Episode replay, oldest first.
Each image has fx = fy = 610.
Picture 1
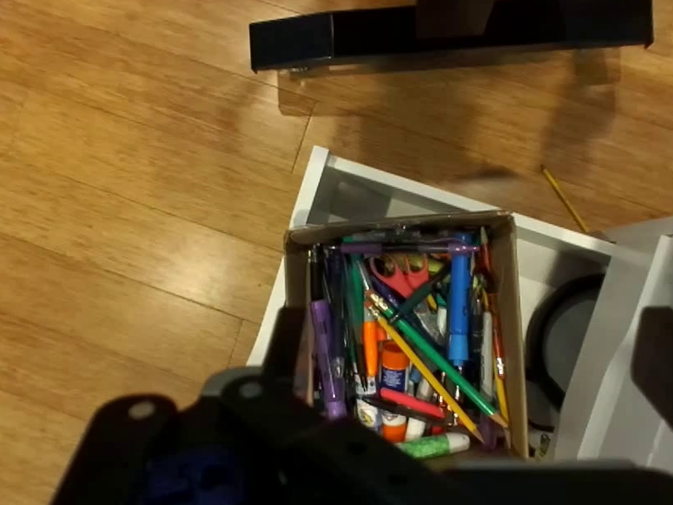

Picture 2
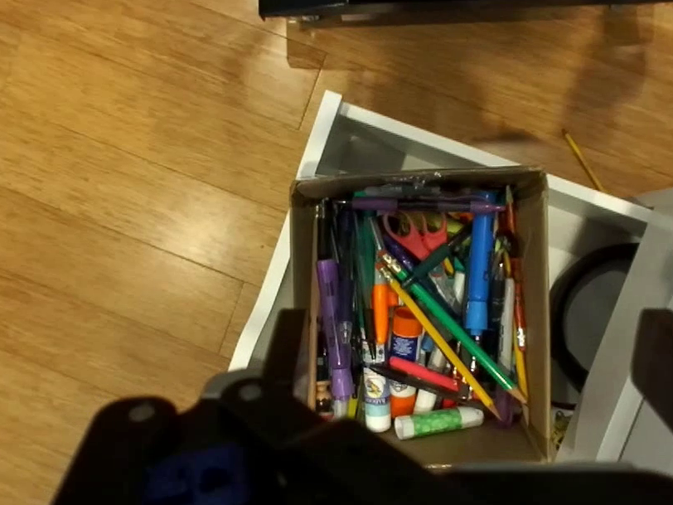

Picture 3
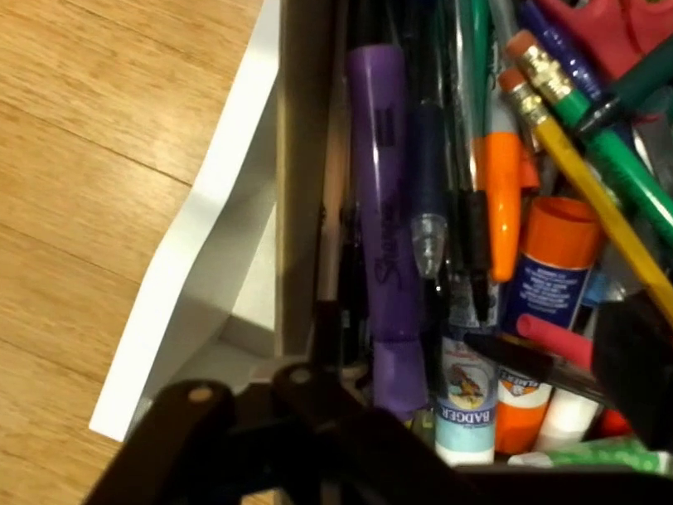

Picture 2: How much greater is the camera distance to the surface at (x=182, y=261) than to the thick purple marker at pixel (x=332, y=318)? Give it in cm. 56.1 centimeters
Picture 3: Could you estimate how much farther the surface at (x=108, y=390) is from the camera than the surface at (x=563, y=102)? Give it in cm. 6.8 centimeters
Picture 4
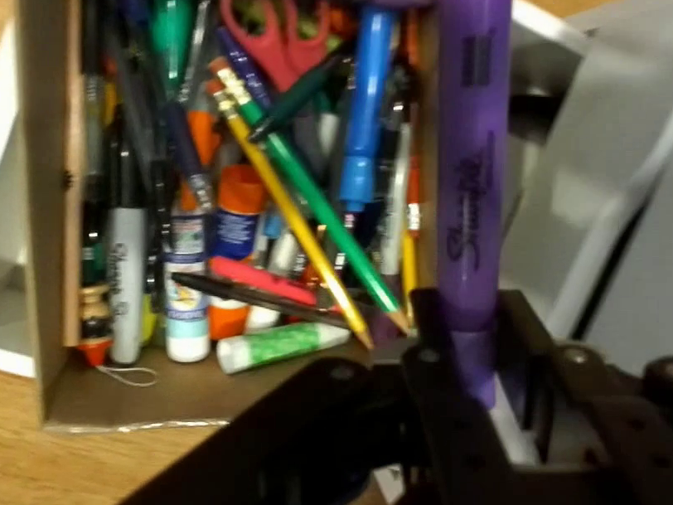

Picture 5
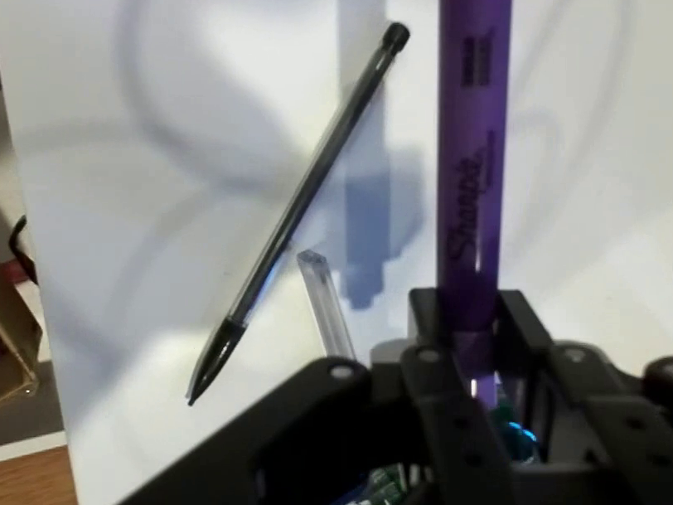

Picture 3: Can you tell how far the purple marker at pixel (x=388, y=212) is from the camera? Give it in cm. 18.6 centimeters
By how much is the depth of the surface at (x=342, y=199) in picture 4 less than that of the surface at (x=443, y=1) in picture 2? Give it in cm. 55.5 centimeters
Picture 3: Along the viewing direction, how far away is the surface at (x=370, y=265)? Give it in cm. 19.2 centimeters
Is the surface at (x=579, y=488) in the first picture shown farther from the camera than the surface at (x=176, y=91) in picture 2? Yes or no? no
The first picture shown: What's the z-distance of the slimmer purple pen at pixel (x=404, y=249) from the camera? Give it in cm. 55.0 centimeters
